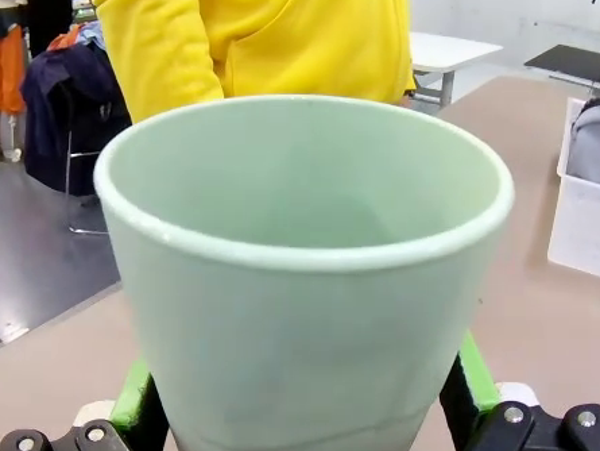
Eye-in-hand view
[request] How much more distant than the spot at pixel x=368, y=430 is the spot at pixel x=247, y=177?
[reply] 4.0 centimeters
